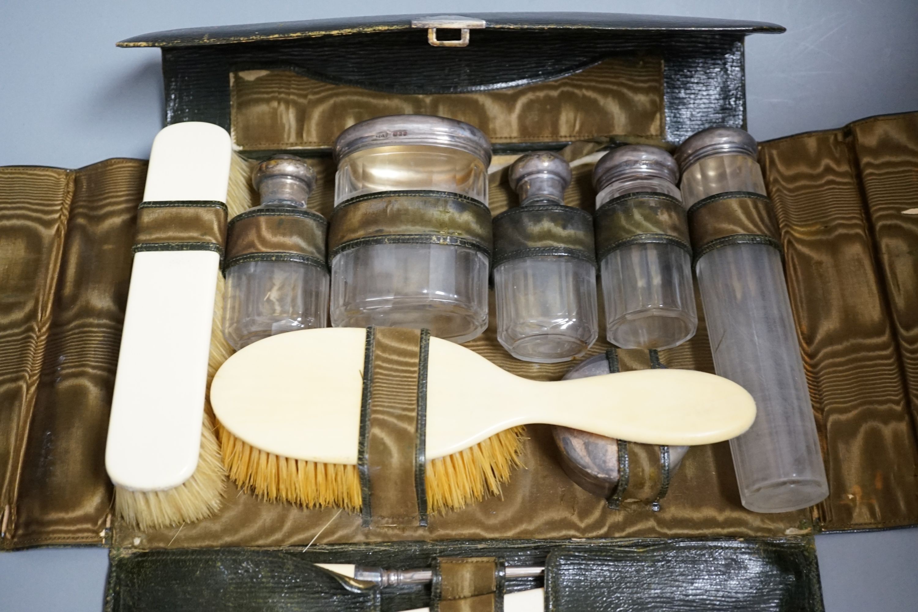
What is the longest dimension of the ivory clothes brush located at (453, 404)? A rough figure will do.

23 cm

What's the actual width across the leather strap holder located at (394, 427)? A rough figure will do.

3 cm

I'd like the real length of the silver lidded bottle located at (753, 320), please. A rough figure will do.

17 cm

